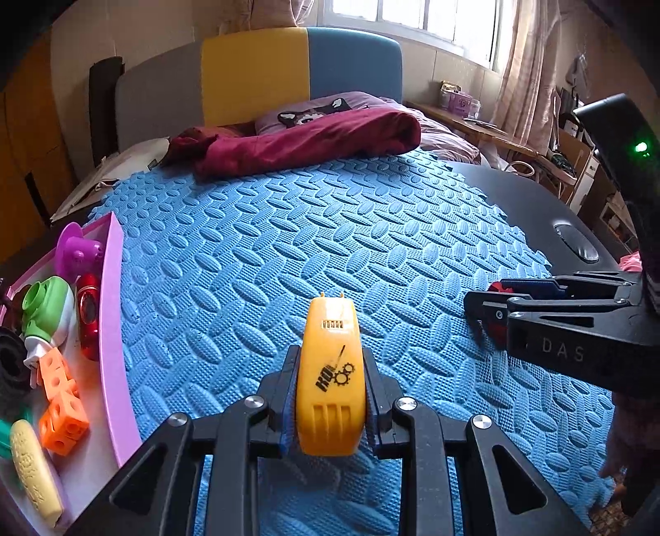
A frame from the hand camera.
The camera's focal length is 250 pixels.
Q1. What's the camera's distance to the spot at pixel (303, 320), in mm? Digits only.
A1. 146

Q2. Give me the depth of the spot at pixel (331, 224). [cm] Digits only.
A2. 20.8

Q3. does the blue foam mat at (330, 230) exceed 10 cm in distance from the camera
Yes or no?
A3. yes

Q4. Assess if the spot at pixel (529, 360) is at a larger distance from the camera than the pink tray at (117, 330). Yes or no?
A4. no

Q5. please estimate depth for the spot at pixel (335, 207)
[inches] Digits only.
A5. 8.9

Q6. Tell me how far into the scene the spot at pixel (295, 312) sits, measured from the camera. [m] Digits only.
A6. 0.150

